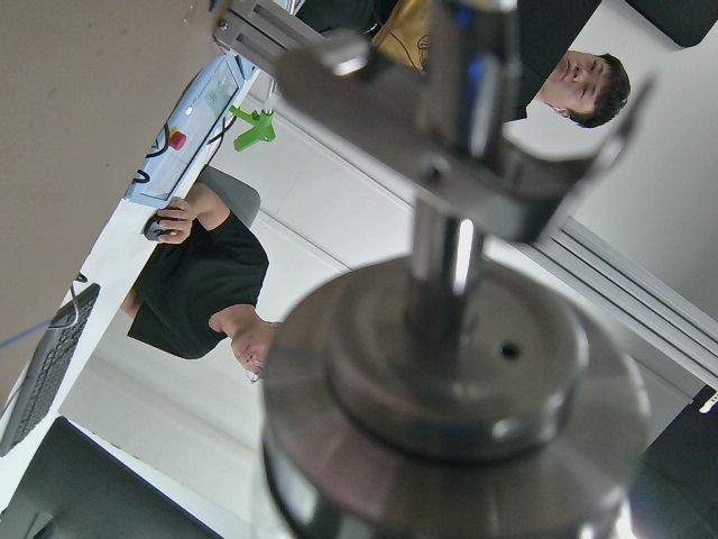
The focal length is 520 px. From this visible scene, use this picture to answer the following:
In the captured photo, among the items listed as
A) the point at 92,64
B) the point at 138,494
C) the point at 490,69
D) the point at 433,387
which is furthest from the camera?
the point at 138,494

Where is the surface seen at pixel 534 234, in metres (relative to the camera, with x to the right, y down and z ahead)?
(0.038, -0.007, 0.112)

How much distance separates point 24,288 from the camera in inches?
19.28

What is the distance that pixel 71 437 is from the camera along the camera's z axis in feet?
2.51

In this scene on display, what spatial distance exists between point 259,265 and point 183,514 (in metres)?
0.93

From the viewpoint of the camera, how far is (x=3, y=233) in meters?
0.40

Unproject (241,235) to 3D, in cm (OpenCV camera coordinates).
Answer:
(-36.3, -10.0, 158.7)

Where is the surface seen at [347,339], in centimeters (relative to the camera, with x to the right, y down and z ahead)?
(-0.3, 1.8, 13.2)

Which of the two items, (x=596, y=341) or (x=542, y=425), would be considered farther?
(x=596, y=341)

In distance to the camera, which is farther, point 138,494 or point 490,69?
point 138,494

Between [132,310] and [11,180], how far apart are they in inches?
53.11

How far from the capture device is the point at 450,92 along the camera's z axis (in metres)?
0.10

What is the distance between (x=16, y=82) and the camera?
0.31m

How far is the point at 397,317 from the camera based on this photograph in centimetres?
13.7

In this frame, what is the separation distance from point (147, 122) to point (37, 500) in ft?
2.18

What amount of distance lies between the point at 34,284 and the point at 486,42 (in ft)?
1.77

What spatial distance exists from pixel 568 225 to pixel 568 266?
0.156ft

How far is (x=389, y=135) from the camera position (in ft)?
0.37

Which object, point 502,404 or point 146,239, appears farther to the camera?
point 146,239

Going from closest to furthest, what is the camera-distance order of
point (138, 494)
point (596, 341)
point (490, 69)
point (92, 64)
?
point (490, 69) → point (596, 341) → point (92, 64) → point (138, 494)

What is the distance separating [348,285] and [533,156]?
0.200 ft

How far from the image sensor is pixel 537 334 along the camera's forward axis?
0.13 metres

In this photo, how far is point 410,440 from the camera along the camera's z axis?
4.65 inches
